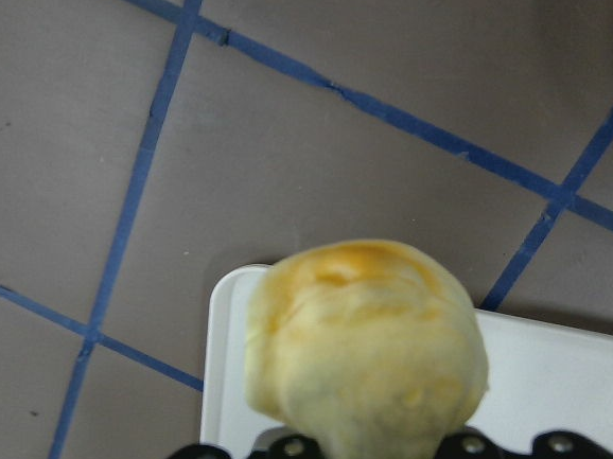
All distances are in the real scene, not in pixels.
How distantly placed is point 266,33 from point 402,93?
0.083m

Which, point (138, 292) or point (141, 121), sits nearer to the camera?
point (141, 121)

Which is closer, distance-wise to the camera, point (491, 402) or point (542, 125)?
point (542, 125)

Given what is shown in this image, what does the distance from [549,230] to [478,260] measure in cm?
4.3

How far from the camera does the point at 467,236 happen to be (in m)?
0.294

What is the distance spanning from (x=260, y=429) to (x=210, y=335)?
0.086 meters

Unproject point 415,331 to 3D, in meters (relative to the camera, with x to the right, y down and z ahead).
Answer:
(0.029, 0.027, 0.130)

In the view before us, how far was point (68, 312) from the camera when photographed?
0.364 metres

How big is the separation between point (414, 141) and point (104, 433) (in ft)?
1.085

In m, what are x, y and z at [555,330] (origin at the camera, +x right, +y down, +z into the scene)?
(0.152, 0.062, 0.298)

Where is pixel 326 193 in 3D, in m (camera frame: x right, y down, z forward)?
(0.012, -0.022, 0.300)

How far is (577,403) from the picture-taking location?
1.024ft

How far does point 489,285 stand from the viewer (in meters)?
0.302

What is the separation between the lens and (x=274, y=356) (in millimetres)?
134

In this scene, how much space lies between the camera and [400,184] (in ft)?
0.953

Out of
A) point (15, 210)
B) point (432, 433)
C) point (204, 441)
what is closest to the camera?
point (432, 433)

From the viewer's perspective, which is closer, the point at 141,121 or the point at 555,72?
the point at 555,72

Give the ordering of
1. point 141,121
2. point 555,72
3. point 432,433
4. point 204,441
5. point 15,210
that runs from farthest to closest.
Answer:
point 204,441
point 15,210
point 141,121
point 555,72
point 432,433

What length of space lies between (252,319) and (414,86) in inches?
7.10

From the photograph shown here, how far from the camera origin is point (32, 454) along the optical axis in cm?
42.2

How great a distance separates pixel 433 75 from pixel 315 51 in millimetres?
66

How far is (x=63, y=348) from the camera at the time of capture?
37.7 centimetres

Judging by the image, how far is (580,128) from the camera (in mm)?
263
